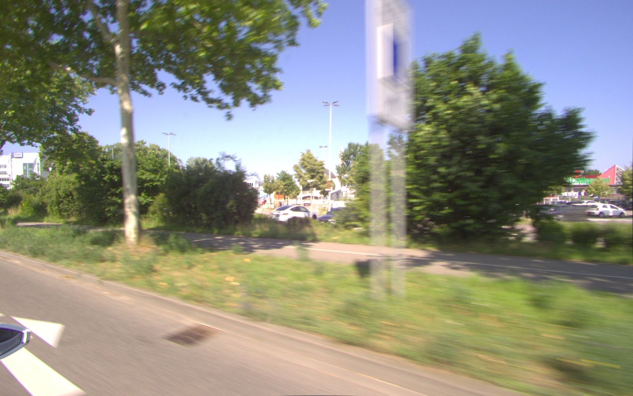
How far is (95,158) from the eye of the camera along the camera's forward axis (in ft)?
74.0

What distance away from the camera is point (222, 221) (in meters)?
17.1

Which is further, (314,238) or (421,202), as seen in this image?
(314,238)

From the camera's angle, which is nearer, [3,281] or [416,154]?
[3,281]

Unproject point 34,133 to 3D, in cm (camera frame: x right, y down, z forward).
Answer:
(-1747, -420, 1999)

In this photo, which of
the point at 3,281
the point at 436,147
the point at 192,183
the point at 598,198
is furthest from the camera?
the point at 598,198

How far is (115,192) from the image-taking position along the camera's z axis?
936 inches

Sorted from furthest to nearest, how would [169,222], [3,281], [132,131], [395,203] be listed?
[169,222], [395,203], [132,131], [3,281]

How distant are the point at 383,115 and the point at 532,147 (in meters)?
8.23

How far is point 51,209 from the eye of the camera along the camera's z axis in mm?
29062

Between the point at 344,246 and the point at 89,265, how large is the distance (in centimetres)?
719

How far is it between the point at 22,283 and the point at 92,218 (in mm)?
24930

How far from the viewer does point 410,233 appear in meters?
12.9

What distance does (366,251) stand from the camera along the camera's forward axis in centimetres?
990

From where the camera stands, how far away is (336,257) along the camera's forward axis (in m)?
8.82

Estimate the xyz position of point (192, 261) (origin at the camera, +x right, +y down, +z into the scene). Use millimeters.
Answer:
(-2924, 1302, 7596)

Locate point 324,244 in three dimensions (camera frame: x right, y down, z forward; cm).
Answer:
(28, 142, 1198)

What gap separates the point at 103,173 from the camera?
74.5 ft

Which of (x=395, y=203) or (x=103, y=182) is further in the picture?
(x=103, y=182)

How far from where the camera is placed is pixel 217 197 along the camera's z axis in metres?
17.4

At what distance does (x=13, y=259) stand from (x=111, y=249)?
2.38 metres

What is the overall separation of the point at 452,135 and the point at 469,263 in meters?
4.37

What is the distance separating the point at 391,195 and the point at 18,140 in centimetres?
1956
